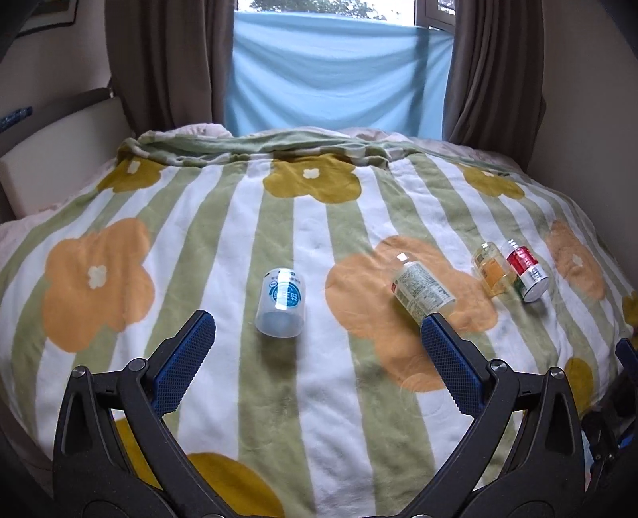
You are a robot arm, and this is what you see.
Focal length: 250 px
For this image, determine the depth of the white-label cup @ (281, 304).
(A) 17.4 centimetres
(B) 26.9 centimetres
B
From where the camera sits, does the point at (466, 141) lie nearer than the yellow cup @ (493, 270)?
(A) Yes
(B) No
B
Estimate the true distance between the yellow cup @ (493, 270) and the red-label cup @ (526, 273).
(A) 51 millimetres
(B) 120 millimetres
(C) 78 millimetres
C
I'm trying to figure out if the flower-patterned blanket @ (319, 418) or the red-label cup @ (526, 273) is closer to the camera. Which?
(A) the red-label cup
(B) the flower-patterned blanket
B
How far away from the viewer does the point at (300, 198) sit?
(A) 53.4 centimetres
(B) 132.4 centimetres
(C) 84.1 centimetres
A
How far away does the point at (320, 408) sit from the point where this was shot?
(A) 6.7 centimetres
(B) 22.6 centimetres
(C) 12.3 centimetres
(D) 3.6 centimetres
B
